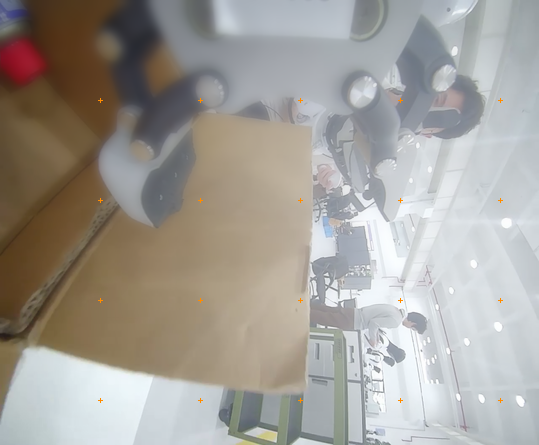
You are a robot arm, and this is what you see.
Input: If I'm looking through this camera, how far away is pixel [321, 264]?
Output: 290 centimetres
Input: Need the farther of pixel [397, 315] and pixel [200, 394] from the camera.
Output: Pixel [397, 315]
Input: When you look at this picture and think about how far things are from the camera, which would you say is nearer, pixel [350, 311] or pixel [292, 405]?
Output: Pixel [292, 405]
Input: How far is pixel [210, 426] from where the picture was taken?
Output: 108 centimetres
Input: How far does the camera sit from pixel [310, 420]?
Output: 125 centimetres
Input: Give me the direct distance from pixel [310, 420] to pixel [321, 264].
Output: 186 centimetres
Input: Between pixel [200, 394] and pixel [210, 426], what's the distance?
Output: 22 centimetres
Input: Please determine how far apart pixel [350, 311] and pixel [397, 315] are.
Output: 53 centimetres
